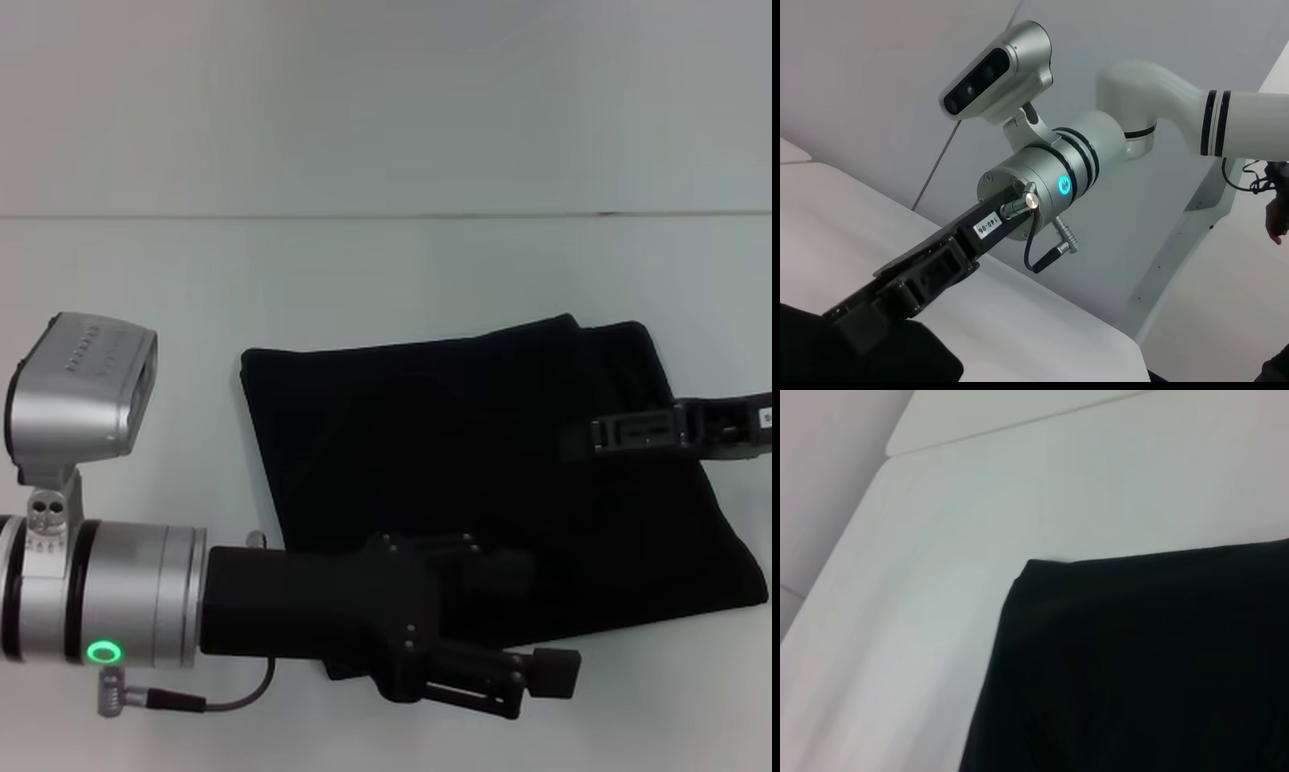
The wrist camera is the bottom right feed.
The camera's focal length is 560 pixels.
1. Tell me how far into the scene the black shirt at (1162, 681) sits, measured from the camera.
0.298 meters.
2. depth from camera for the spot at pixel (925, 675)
0.454 meters.
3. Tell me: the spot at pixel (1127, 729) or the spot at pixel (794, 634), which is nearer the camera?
The spot at pixel (1127, 729).
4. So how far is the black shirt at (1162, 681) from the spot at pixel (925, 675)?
0.220 meters.
